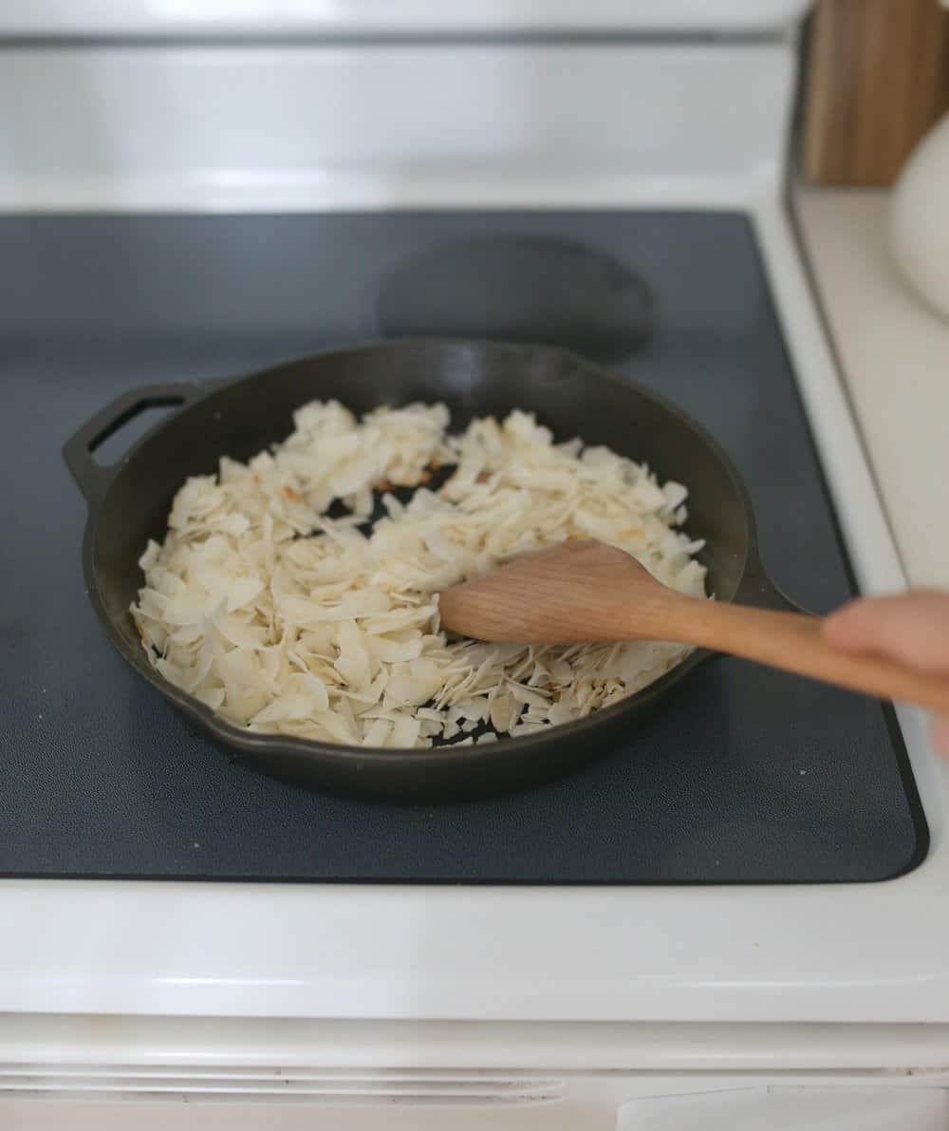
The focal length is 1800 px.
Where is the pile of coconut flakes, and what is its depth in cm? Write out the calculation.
Position in the image: (380, 587)
Endpoints: (131, 610), (696, 546)
Size in pixels = √((696 - 131)² + (610 - 546)²) = 569 px
Real size ≈ 22.2 cm
Distance from the camera = focal length · real size / size in pixels = 1800 · 22.2 / 569 = 70.2 cm
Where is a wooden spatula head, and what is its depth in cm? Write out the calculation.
Position in the image: (558, 598)
Endpoints: (438, 608), (676, 593)
Size in pixels = √((676 - 438)² + (608 - 593)²) = 238 px
Real size ≈ 8.5 cm
Distance from the camera = focal length · real size / size in pixels = 1800 · 8.5 / 238 = 64.3 cm
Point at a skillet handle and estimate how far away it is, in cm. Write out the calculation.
Position in the image: (112, 424)
Endpoints: (71, 472), (185, 381)
Size in pixels = √((185 - 71)² + (472 - 381)²) = 146 px
Real size ≈ 5.8 cm
Distance from the camera = focal length · real size / size in pixels = 1800 · 5.8 / 146 = 71.5 cm
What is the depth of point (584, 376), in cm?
75.8
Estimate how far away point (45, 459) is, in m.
0.771
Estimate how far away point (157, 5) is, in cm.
85.9
